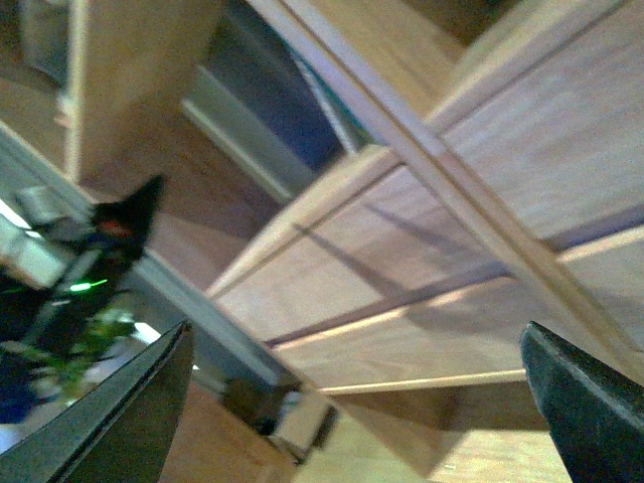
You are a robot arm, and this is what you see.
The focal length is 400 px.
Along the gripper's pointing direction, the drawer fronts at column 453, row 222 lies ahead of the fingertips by twenty-eight centimetres.
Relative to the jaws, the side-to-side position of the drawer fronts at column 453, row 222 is twelve centimetres right.
